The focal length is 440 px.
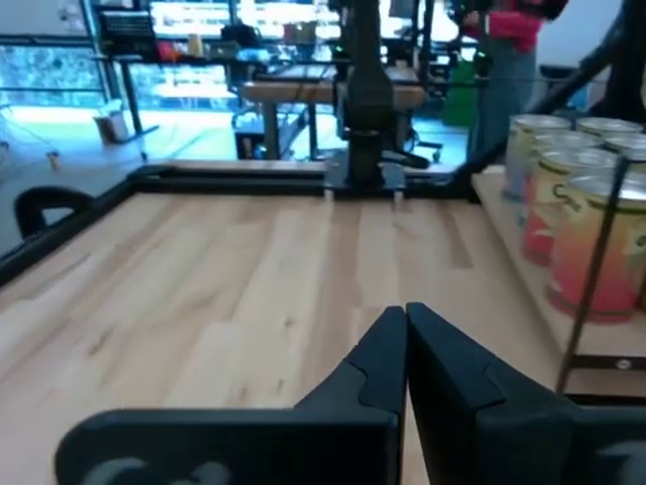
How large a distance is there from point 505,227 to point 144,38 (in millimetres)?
3901

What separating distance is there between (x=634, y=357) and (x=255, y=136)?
2.516 meters

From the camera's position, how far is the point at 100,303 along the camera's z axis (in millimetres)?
437

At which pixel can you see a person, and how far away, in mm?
(512, 54), 1747 mm

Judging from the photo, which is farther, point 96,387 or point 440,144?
point 440,144

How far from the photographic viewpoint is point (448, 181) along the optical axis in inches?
26.12

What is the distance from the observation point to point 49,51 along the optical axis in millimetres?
4040

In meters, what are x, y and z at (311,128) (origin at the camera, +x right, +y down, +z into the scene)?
(-0.067, -0.730, 2.828)

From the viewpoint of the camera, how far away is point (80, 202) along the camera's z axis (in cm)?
60.3

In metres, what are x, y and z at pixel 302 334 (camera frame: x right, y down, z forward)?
(-0.017, 0.080, 0.381)

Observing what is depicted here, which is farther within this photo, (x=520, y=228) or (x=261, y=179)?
(x=261, y=179)

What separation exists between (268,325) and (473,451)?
13.65 inches

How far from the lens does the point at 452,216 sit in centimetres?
60.6

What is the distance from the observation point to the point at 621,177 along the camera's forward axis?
22.4cm

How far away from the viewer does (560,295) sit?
0.329 meters

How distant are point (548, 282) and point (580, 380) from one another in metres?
0.086

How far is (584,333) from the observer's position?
0.296 metres

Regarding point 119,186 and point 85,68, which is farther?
point 85,68
